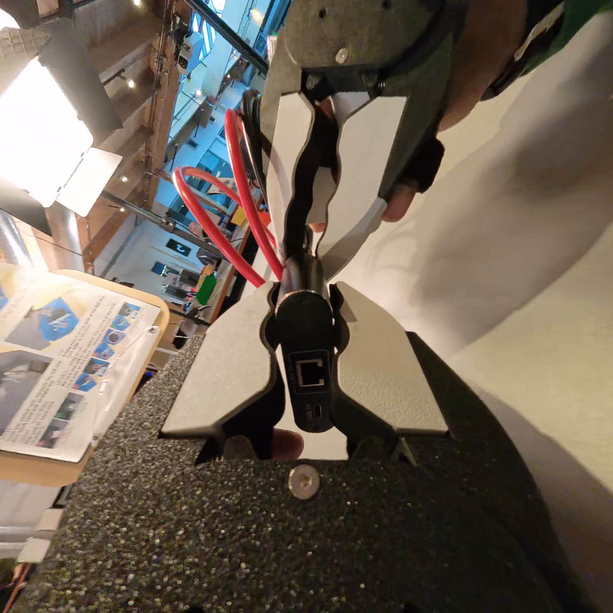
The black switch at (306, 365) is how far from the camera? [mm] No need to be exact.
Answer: approximately 101 millimetres
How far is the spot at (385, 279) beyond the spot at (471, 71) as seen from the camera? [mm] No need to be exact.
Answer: approximately 119 millimetres
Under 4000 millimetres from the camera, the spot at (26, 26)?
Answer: yes
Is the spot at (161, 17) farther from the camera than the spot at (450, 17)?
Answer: yes
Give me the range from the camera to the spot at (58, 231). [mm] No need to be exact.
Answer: approximately 3533 millimetres
